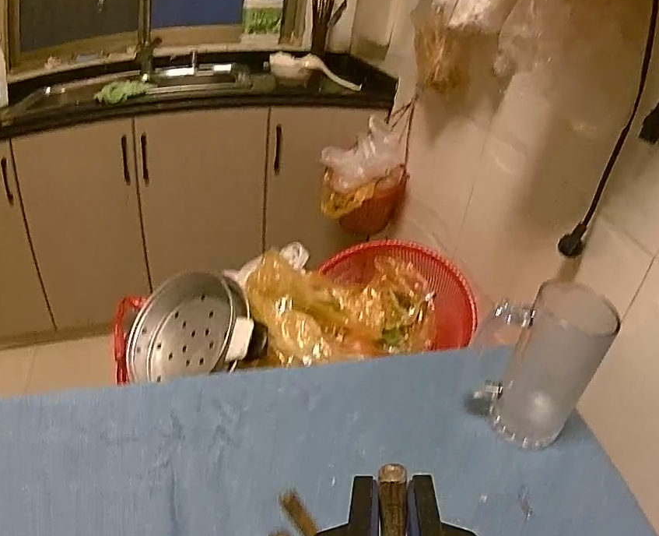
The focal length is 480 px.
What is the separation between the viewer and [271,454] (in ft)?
1.25

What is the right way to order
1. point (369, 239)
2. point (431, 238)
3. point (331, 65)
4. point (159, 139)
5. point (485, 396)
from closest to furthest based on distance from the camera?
point (485, 396) → point (431, 238) → point (159, 139) → point (369, 239) → point (331, 65)

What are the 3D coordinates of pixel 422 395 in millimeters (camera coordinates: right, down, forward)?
(92, 126, 456)

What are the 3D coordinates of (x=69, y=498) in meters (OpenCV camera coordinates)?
(-0.222, 0.174, 0.319)

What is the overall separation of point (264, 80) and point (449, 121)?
0.63 m

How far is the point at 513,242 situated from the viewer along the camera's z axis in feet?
2.53

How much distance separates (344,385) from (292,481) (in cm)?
12.3

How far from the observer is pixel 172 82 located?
130.3 centimetres

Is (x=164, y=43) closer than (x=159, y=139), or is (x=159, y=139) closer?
(x=159, y=139)

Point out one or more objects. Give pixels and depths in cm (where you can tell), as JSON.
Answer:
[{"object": "steel steamer", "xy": [187, 336], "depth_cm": 79.2}, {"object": "frosted glass mug", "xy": [549, 371]}, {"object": "red basket", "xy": [409, 301], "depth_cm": 89.1}, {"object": "blue cloth", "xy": [113, 503], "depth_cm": 32.1}]

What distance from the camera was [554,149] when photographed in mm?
653

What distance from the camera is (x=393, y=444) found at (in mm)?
401

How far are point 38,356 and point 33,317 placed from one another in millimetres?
134

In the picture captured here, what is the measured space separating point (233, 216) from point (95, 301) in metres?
0.54

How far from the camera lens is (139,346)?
0.77m

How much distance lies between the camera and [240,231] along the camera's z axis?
4.672 ft

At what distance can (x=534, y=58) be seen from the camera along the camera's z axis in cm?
49.5
